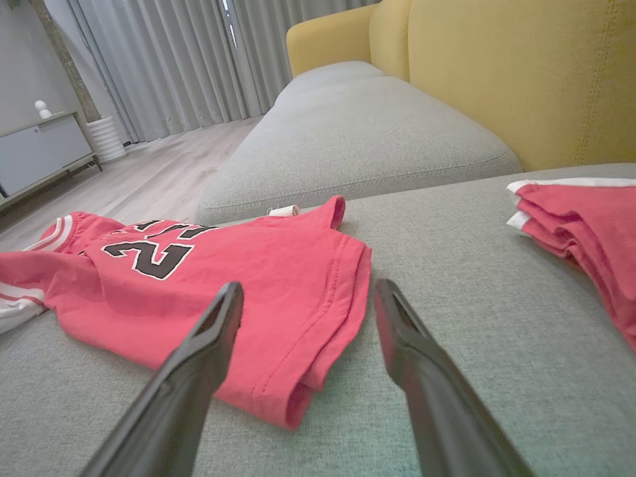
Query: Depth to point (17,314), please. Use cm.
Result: 25.3 cm
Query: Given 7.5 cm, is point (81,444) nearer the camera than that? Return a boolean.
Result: False
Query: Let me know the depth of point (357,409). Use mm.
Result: 146 mm
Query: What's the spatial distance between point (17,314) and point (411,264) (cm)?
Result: 32.2 cm
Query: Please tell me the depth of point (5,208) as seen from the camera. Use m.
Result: 2.167 m
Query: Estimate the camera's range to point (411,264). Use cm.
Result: 23.4 cm
